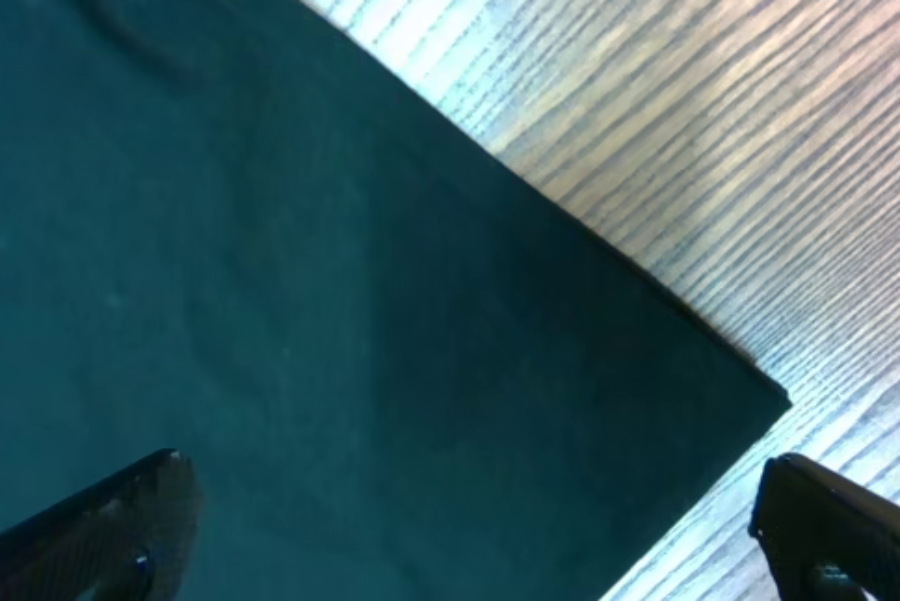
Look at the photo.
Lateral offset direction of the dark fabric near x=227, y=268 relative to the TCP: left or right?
From what I can see, left.
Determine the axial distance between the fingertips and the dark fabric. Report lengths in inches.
Close to 5.2 inches.
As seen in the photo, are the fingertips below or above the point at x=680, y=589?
The fingertips appear above the point at x=680, y=589 in the photo.
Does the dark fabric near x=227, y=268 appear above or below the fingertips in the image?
The dark fabric near x=227, y=268 appears above the fingertips in the image.
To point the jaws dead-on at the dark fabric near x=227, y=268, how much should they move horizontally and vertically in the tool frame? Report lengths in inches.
Move 3.7 inches to the left and 1.0 inches down.
